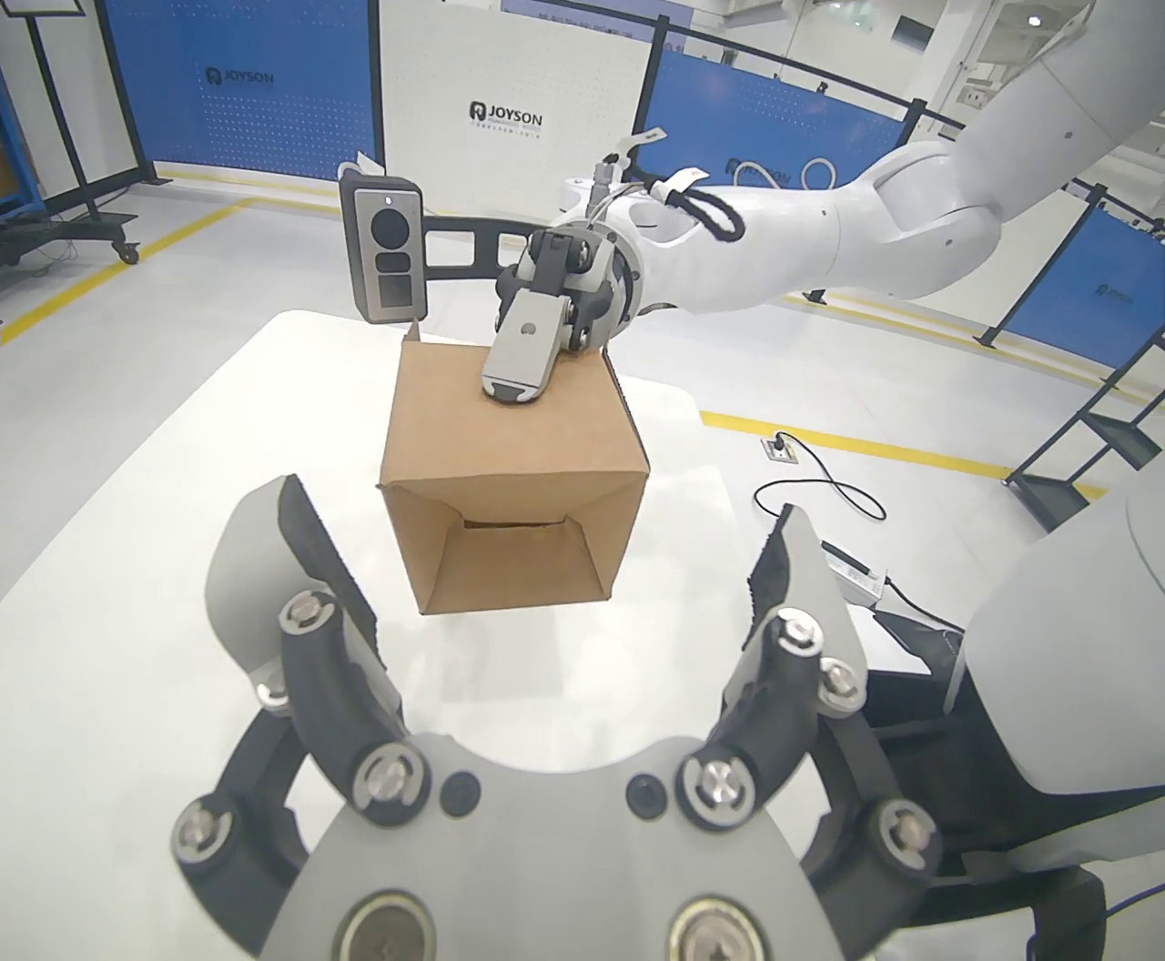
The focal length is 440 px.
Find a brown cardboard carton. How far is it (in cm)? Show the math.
Position in the image: (515, 505)
Edge pixels: (382, 465), (639, 499)
Span in pixels = sqrt((639 - 382)^2 + (499 - 465)^2) = 259 px
Real span ≈ 7.9 cm
Depth = focal length * real span / span in pixels = 440 * 7.9 / 259 = 13.4 cm
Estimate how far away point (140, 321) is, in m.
1.516
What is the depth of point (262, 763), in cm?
6.9
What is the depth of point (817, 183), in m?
2.396
